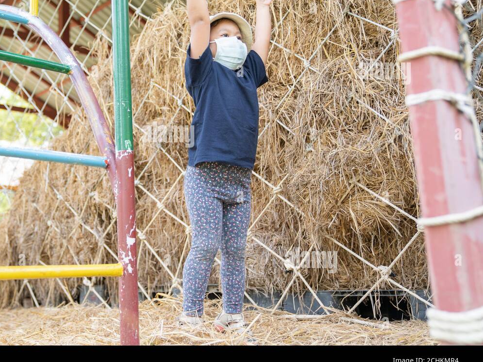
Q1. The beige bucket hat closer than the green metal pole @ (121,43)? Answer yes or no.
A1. no

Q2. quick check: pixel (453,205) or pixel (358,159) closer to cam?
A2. pixel (453,205)

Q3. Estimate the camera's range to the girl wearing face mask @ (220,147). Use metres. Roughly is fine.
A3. 2.7 m

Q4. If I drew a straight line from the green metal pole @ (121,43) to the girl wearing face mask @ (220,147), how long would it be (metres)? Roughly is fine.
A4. 0.5 m

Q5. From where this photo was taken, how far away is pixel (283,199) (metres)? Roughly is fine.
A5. 3.0 m

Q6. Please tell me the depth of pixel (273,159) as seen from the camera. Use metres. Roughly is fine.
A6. 3.1 m

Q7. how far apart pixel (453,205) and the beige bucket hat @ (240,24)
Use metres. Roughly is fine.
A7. 1.4 m

